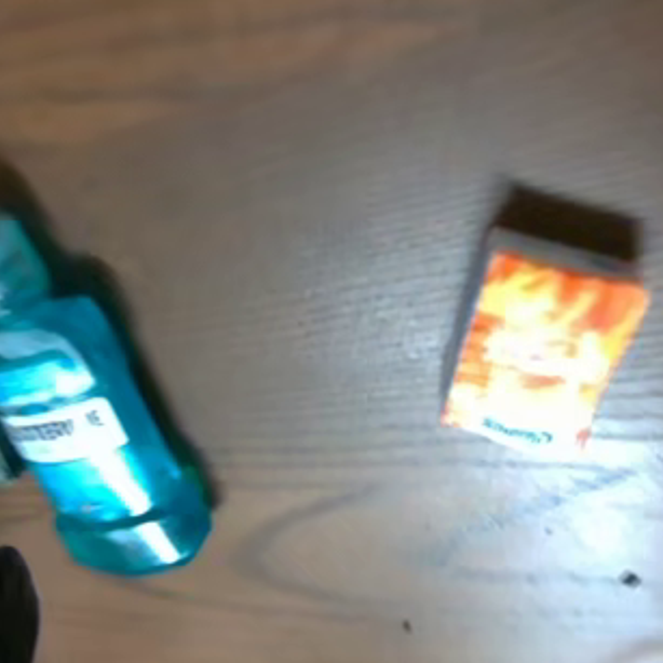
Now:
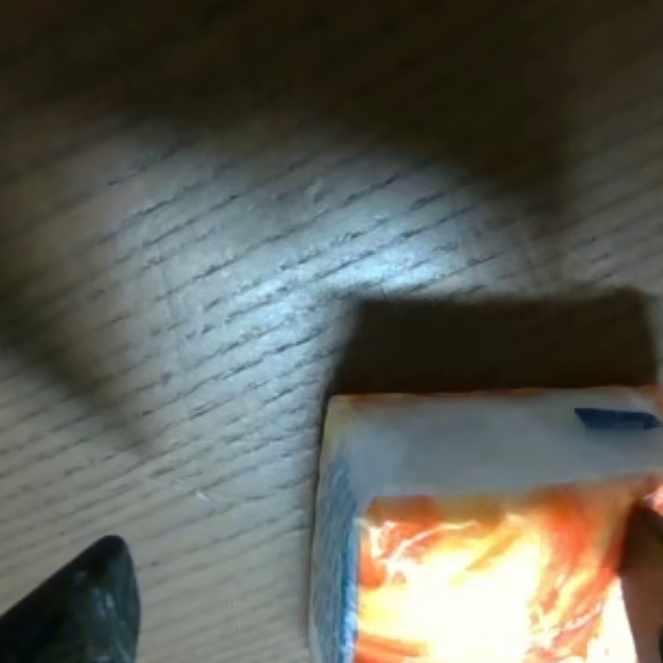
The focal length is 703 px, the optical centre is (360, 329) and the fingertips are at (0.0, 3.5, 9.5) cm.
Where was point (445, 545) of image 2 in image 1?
[519, 273]
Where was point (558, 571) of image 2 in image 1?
[562, 304]
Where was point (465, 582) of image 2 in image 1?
[522, 292]
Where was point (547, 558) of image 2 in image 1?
[558, 296]
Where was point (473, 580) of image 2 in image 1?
[525, 294]
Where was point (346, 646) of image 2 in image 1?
[471, 319]
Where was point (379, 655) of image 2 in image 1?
[480, 322]
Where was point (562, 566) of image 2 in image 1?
[564, 303]
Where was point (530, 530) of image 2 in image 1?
[553, 279]
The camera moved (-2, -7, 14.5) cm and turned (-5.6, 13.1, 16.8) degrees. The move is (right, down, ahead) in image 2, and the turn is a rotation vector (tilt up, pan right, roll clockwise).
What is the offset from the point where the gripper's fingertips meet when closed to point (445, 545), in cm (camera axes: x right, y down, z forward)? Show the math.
Same point in image 1: (519, 273)
Lens distortion: small
Corrected for the turn = (519, 273) rotated by (5.6, -13.1, -16.8) degrees = (326, 186)
Shift in y = 186 - 545 = -359 px
Pixels from centre = 186 - 329 = -143 px
Depth = (focal length * move down - pixels from centre * move ahead) / shift = (703 * (-7) - (-143) * 14.5) / (-359) = (-4921 - (-2073.5)) / (-359) = -2847.5 / (-359) = 7.9 cm
Right of the camera = (x - centre x) * depth / focal length = (445 - 360) * 7.9 / 703 = 1.0 cm
Down from the camera = (y - centre y) * depth / focal length = (545 - 329) * 7.9 / 703 = 2.4 cm
From the fingertips = (right, down, depth) - fingertips = (1.0, 2.4, 7.9) - (0.0, 3.5, 9.5) = (1.0, -1.1, -1.6) cm
Between the fingers? maybe
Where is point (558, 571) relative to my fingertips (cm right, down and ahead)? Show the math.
Same point in image 1: (562, 304)
Lens distortion: small
Corrected for the turn = (562, 304) rotated by (5.6, -13.1, -16.8) degrees = (374, 205)
Shift in y = 205 - 571 = -366 px
Pixels from centre = 205 - 329 = -124 px
Depth = (focal length * move down - pixels from centre * move ahead) / shift = (703 * (-7) - (-124) * 14.5) / (-366) = (-4921 - (-1798)) / (-366) = -3123 / (-366) = 8.5 cm
Right of the camera = (x - centre x) * depth / focal length = (558 - 360) * 8.5 / 703 = 2.4 cm
Down from the camera = (y - centre y) * depth / focal length = (571 - 329) * 8.5 / 703 = 2.9 cm
From the fingertips = (right, down, depth) - fingertips = (2.4, 2.9, 8.5) - (0.0, 3.5, 9.5) = (2.4, -0.6, -1.0) cm
Between the fingers? maybe
